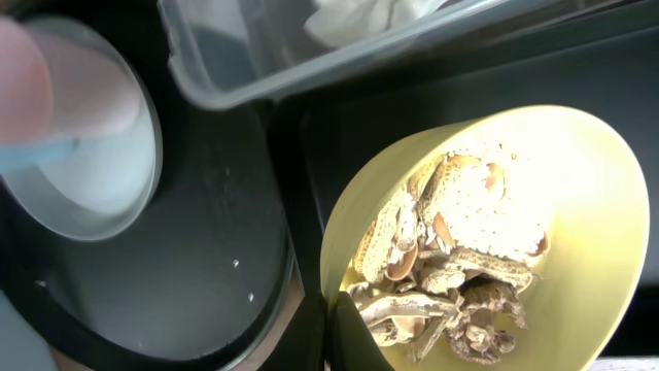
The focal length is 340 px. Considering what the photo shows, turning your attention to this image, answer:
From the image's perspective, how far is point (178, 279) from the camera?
31.3 centimetres

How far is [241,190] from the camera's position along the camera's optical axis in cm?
27.6

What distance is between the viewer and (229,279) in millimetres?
296

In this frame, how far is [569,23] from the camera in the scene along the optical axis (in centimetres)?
19.4

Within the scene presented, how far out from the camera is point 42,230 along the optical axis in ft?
1.150

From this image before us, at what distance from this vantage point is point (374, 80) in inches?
8.89

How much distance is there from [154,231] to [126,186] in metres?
0.049

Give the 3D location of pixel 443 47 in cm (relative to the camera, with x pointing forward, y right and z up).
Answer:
(20.9, 7.3, 8.6)

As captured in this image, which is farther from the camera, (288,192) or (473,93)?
(288,192)

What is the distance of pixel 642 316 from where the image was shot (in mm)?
211

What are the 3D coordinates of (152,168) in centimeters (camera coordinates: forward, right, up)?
(28.9, -15.1, 1.4)

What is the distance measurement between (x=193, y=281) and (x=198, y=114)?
6.01 inches

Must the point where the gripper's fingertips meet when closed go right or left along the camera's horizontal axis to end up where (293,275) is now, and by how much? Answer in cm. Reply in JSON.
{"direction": "left", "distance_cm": 2.6}

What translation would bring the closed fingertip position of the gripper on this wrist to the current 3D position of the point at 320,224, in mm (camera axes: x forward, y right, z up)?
(166, -4, 4)

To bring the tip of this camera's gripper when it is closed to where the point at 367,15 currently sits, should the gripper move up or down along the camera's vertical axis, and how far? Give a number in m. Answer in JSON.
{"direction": "up", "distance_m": 0.133}

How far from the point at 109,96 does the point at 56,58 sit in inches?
2.13

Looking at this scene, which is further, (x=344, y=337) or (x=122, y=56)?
(x=122, y=56)

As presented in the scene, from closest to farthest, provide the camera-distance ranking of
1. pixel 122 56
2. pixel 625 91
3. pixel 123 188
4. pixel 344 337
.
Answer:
1. pixel 344 337
2. pixel 625 91
3. pixel 122 56
4. pixel 123 188

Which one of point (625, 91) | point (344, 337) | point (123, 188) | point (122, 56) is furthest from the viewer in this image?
point (123, 188)

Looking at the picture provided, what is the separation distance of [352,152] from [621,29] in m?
0.172

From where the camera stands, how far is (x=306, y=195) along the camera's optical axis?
257 millimetres

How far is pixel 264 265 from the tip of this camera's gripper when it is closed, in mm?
199

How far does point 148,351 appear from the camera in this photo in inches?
13.51

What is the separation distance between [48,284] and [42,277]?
1.0 centimetres

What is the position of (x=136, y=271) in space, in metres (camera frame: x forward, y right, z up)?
(0.327, -0.187, -0.086)

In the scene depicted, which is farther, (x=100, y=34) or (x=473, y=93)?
(x=100, y=34)

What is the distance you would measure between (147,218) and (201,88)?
8.02 inches
